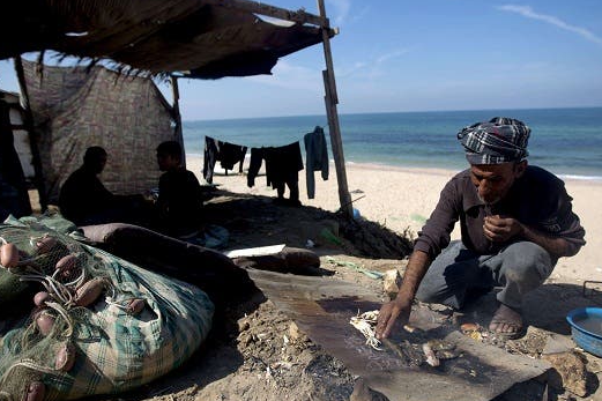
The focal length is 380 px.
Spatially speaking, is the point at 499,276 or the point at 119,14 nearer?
the point at 499,276

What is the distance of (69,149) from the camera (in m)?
7.71

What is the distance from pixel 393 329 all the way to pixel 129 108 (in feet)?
25.5

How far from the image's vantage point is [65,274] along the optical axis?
2145 millimetres

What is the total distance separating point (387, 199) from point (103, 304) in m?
8.99

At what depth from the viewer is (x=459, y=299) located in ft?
9.57

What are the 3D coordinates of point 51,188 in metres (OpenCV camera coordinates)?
(-4.68, -0.19, 7.63)

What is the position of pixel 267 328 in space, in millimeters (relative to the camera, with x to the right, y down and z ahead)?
(-217, 867, 2530)

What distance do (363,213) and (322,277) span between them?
5.75m

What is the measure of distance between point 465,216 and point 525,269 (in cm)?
59

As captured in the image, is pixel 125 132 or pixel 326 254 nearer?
pixel 326 254

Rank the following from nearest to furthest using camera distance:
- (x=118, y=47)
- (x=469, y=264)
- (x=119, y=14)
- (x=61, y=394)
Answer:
(x=61, y=394)
(x=469, y=264)
(x=119, y=14)
(x=118, y=47)

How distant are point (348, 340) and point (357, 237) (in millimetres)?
3904

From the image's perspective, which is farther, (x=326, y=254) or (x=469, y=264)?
(x=326, y=254)

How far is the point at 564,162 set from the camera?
754 inches

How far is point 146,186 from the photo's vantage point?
8624mm

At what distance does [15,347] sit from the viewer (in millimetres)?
1919

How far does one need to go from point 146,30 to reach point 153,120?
12.9 ft

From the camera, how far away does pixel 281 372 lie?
212 cm

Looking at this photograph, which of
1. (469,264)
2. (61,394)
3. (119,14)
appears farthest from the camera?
(119,14)

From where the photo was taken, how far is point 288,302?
2.45 meters

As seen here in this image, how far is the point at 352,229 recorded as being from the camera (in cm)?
618

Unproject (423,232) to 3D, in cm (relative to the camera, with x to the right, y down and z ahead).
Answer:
(87, 23, 260)
